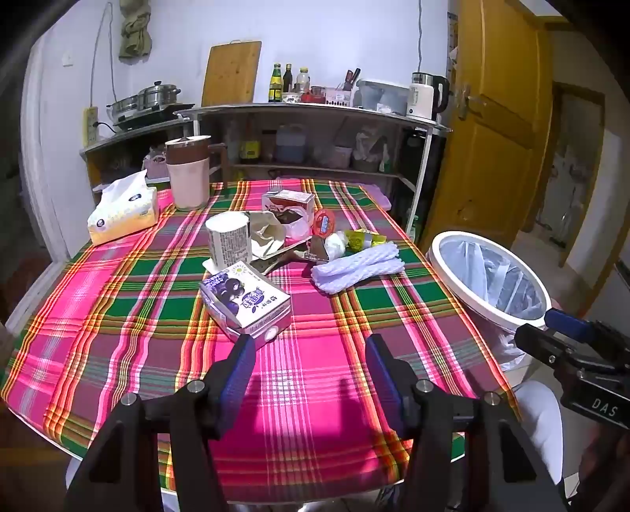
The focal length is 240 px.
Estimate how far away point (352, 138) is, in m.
1.24
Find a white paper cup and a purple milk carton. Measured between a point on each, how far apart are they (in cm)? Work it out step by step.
White paper cup: at (229, 241), depth ≈ 24.1 cm
Purple milk carton: at (246, 305), depth ≈ 18.4 cm
Gap in the image plane ≈ 6.8 cm
Depth gap = 24.1 - 18.4 = 5.7 cm
Straight-line distance = √(gap in the image plane² + depth gap²) = √(6.8² + 5.7²) = 8.9 cm
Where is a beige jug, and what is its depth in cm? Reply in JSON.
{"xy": [188, 173], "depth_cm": 36.4}
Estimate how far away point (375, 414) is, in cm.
15.3
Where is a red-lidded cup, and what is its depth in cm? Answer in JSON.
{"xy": [323, 224], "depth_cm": 32.8}
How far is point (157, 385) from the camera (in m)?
0.15
